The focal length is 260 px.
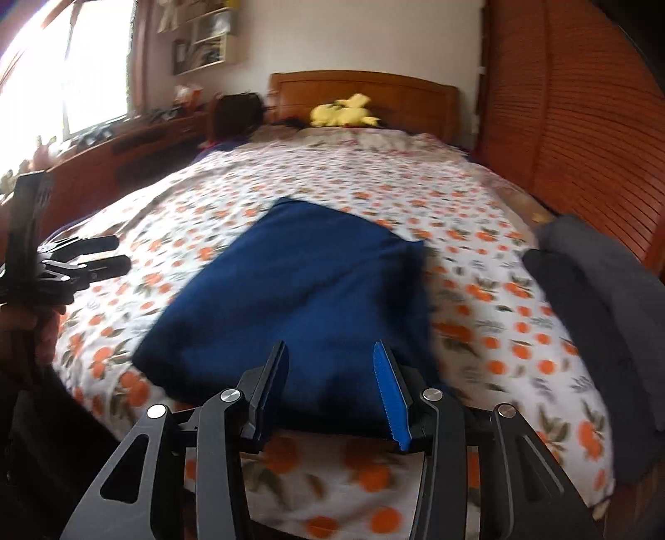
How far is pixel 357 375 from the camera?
0.488 feet

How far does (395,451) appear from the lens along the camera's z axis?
0.14 meters

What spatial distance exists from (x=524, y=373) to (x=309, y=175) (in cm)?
75.0

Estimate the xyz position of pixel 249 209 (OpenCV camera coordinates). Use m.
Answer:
(-0.182, -0.160, 0.524)

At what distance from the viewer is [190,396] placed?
16.2cm

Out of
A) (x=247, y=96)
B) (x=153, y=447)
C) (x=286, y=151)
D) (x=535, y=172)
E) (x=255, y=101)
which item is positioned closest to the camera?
(x=153, y=447)

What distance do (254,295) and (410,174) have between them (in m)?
0.78

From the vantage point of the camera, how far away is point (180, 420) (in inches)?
2.59

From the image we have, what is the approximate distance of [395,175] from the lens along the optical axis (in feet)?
2.52

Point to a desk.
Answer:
(125, 146)

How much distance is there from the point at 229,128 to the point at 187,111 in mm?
733

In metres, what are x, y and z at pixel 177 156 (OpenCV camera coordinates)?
(-1.103, -0.896, 1.410)

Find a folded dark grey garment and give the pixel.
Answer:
[595,301]

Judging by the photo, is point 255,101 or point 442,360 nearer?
point 442,360

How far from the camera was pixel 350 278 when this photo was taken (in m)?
0.22

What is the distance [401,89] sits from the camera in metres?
1.46

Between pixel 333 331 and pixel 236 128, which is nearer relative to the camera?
pixel 333 331

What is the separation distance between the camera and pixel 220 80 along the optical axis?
1.61 metres

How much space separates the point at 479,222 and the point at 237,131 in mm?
1606
